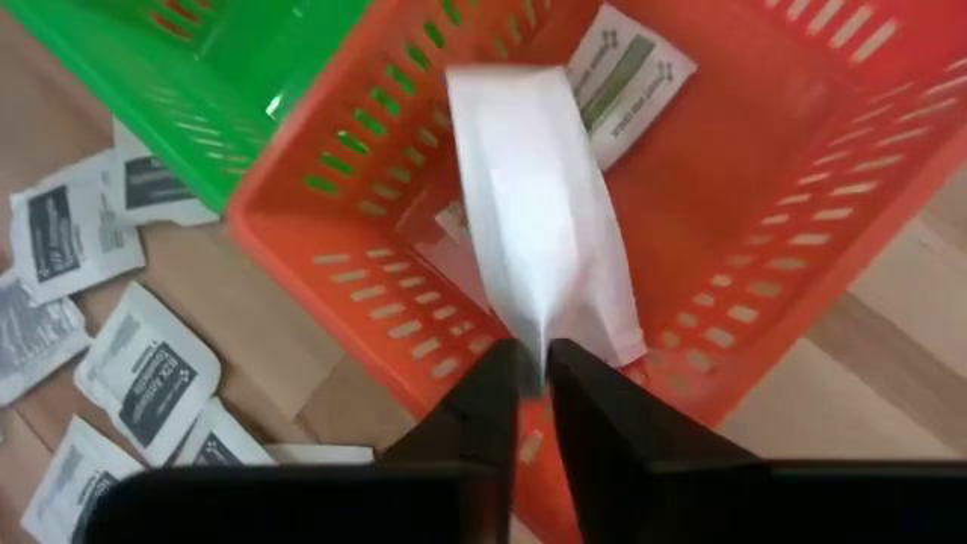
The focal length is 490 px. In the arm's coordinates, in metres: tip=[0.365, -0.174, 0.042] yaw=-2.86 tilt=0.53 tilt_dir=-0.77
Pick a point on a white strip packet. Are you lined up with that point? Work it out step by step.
White strip packet: pixel (92, 463)
Where the gripper would land: (567, 346)
Gap right in the image: about -0.187 m
Gap up in the image: about -0.050 m
Image right, in the arm's axes = (cos(yaw), sin(yaw)) = (cos(-2.86), sin(-2.86)) = (-0.961, -0.278)
Image up, in the arm's axes = (-sin(yaw), cos(yaw)) = (0.278, -0.961)
Move = gap right * image right + gap up * image up = -0.187 * (-0.961, -0.278) + (-0.050) * (0.278, -0.961) = (0.166, 0.100) m
Goal = tip + move = (0.365, -0.174) + (0.166, 0.100) = (0.531, -0.074) m
Distance to move = sqrt(0.166^2 + 0.100^2) = 0.194 m
Lined up (within 0.02 m)? 0.194 >= 0.02, so no
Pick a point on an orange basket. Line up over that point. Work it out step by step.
Orange basket: pixel (804, 145)
Where the gripper would land: (567, 346)
Gap right in the image: about 0.069 m
Gap up in the image: about 0.058 m
Image right, in the arm's axes = (cos(yaw), sin(yaw)) = (cos(-2.86), sin(-2.86)) = (-0.961, -0.278)
Image up, in the arm's axes = (-sin(yaw), cos(yaw)) = (0.278, -0.961)
Move = gap right * image right + gap up * image up = 0.069 * (-0.961, -0.278) + 0.058 * (0.278, -0.961) = (-0.050, -0.075) m
Goal = tip + move = (0.365, -0.174) + (-0.050, -0.075) = (0.315, -0.249) m
Distance to move = sqrt((-0.050)^2 + (-0.075)^2) = 0.090 m
Already lined up (within 0.02 m)? 0.090 >= 0.02, so no
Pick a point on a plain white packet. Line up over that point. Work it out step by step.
Plain white packet: pixel (549, 247)
Where the gripper would land: (567, 346)
Gap right in the image: about 0.002 m
Gap up in the image: about 0.024 m
Image right, in the arm's axes = (cos(yaw), sin(yaw)) = (cos(-2.86), sin(-2.86)) = (-0.961, -0.278)
Image up, in the arm's axes = (-sin(yaw), cos(yaw)) = (0.278, -0.961)
Move = gap right * image right + gap up * image up = 0.002 * (-0.961, -0.278) + 0.024 * (0.278, -0.961) = (0.005, -0.024) m
Goal = tip + move = (0.365, -0.174) + (0.005, -0.024) = (0.370, -0.198) m
Distance to move = sqrt(0.005^2 + (-0.024)^2) = 0.025 m
Already lined up (within 0.02 m)? 0.025 >= 0.02, so no
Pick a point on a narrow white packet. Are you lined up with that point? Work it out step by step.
Narrow white packet: pixel (148, 369)
Where the gripper would land: (567, 346)
Gap right in the image: about -0.162 m
Gap up in the image: about -0.013 m
Image right, in the arm's axes = (cos(yaw), sin(yaw)) = (cos(-2.86), sin(-2.86)) = (-0.961, -0.278)
Image up, in the arm's axes = (-sin(yaw), cos(yaw)) = (0.278, -0.961)
Move = gap right * image right + gap up * image up = -0.162 * (-0.961, -0.278) + (-0.013) * (0.278, -0.961) = (0.152, 0.058) m
Goal = tip + move = (0.365, -0.174) + (0.152, 0.058) = (0.517, -0.116) m
Distance to move = sqrt(0.152^2 + 0.058^2) = 0.163 m
Lined up (within 0.02 m)? 0.163 >= 0.02, so no
